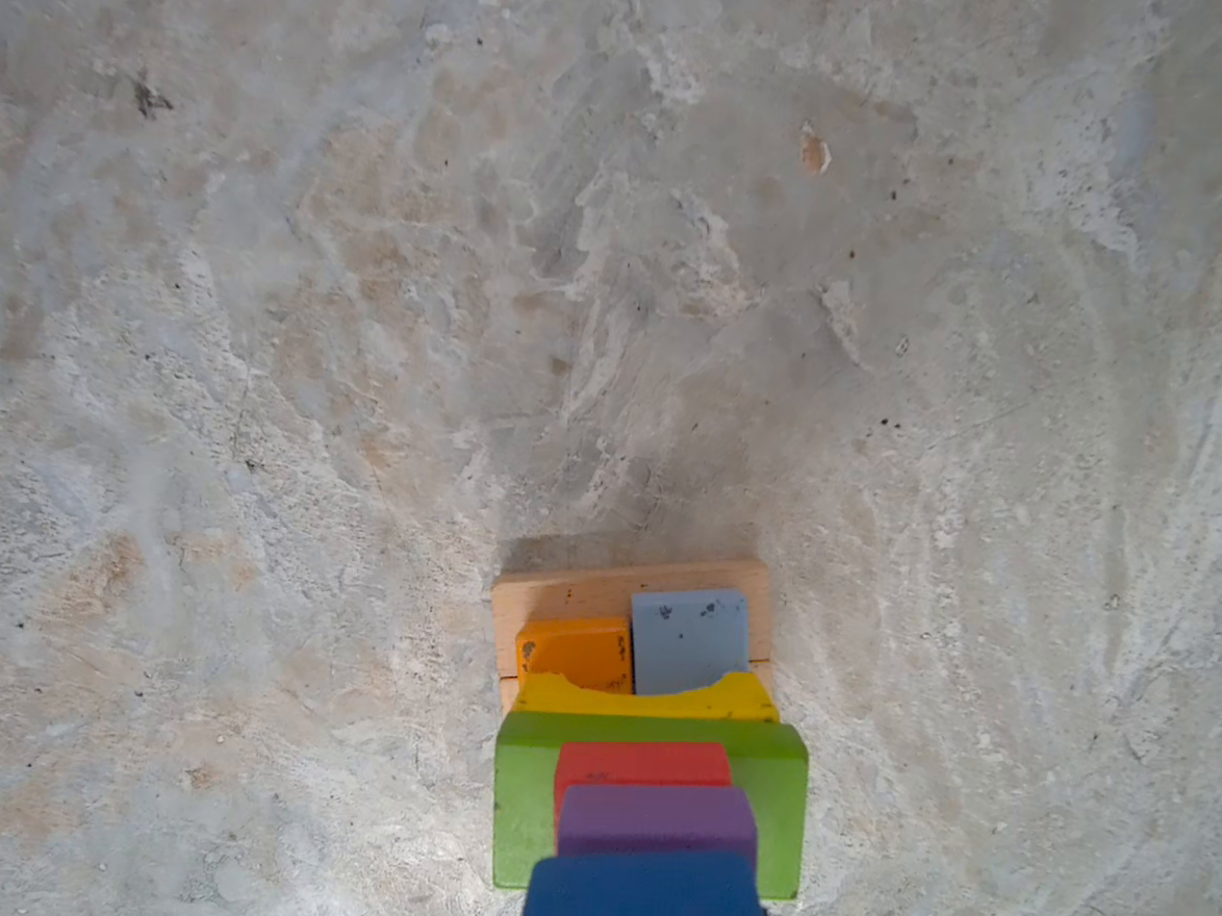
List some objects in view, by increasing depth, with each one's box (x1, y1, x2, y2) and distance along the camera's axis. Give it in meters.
purple block: [557, 785, 757, 871], 0.110 m
red block: [555, 742, 732, 829], 0.125 m
green block: [493, 711, 808, 899], 0.134 m
yellow block: [511, 671, 781, 724], 0.157 m
orange block: [516, 616, 633, 694], 0.176 m
wooden block: [491, 560, 773, 679], 0.189 m

